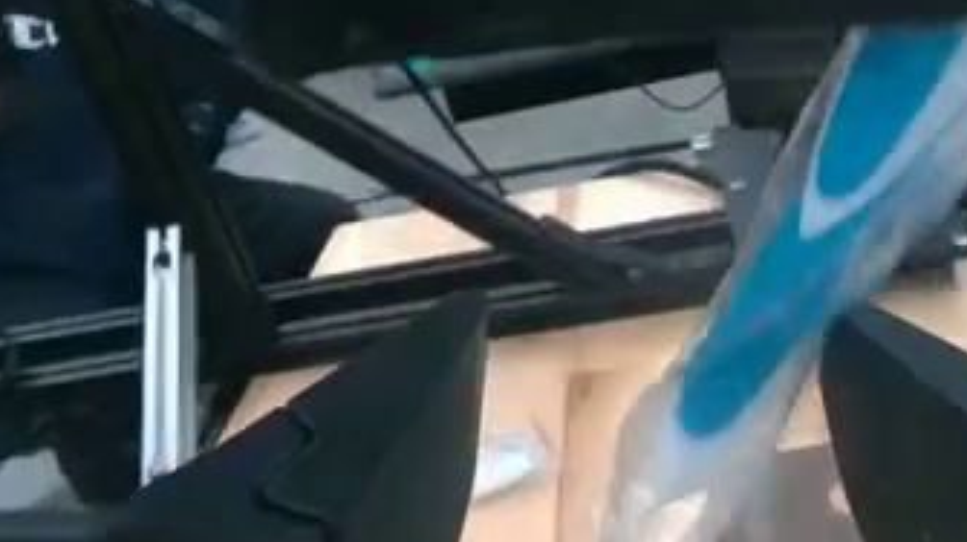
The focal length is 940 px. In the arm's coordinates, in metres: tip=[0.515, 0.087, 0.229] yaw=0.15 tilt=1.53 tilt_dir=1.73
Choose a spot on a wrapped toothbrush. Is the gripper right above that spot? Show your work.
Wrapped toothbrush: at (827, 249)
Going straight down, the gripper lands at: (674, 328)
Gap right in the picture ≈ 0.018 m
Gap up in the picture ≈ -0.008 m (measured parallel to the ground, though from here the point appears above the landing spot)
Picture right, in the arm's axes = (cos(yaw), sin(yaw)) = (cos(0.15), sin(0.15)) = (0.989, 0.149)
Picture up, in the arm's axes = (-sin(yaw), cos(yaw)) = (-0.149, 0.989)
Move = gap right · picture right + gap up · picture up = 0.018 · (0.989, 0.149) + (-0.008) · (-0.149, 0.989) = (0.019, -0.005) m
New position = tip + move = (0.515, 0.087) + (0.019, -0.005) = (0.534, 0.082) m
Distance to move = √(0.019² + (-0.005)²) = 0.01965 m
Lined up (within 0.02 m)? 0.01965 < 0.02, so yes
